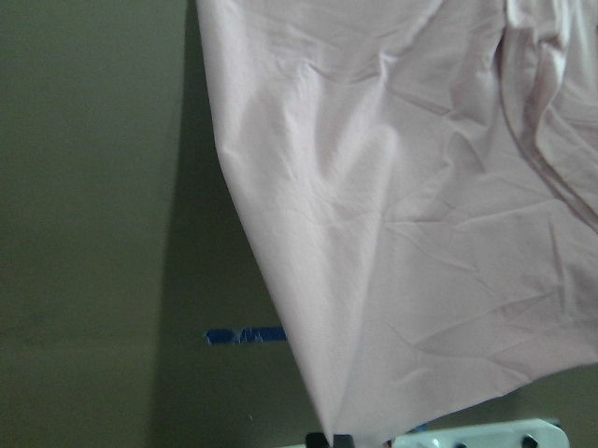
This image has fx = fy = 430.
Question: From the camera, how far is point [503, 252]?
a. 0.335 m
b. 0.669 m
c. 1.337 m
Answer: a.

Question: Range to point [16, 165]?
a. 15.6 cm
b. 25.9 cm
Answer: b.

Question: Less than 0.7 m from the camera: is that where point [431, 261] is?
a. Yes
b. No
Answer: a.

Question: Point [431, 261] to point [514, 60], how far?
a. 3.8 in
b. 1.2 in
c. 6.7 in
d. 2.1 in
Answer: c.

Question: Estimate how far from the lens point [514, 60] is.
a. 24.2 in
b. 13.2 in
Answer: b.

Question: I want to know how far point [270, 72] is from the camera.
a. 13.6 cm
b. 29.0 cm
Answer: b.

